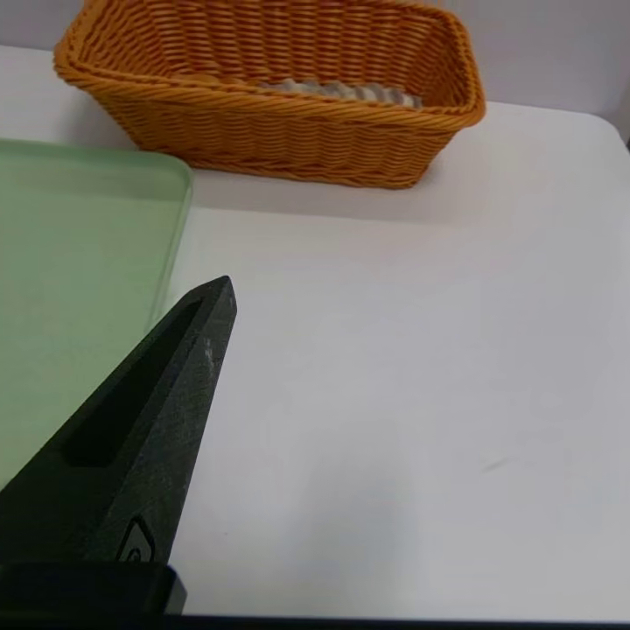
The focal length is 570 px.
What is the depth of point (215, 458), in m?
0.30
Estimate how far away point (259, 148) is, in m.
0.42
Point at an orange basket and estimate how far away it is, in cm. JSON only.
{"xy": [171, 59], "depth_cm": 50.0}
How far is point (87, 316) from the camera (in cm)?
33.9
